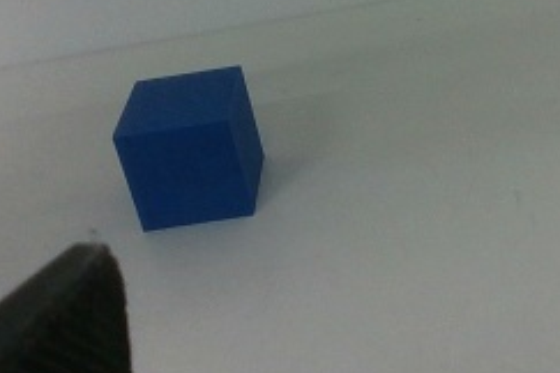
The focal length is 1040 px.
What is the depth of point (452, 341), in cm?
38.1
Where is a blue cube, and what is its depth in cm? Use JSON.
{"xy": [190, 148], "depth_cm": 44.6}
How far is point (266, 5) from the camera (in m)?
0.67
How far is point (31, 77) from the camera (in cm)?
64.8
